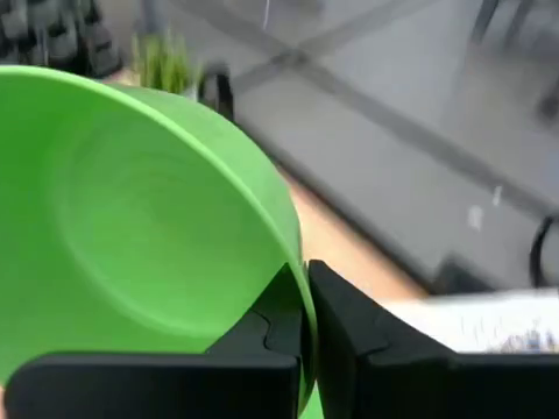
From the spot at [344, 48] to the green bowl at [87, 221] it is 274 centimeters.
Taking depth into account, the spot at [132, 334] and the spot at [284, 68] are 254 centimeters apart.
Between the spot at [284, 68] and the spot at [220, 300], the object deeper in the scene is the spot at [284, 68].
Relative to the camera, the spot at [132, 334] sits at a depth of 14 centimeters.
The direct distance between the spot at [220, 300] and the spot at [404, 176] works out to 182 centimeters.
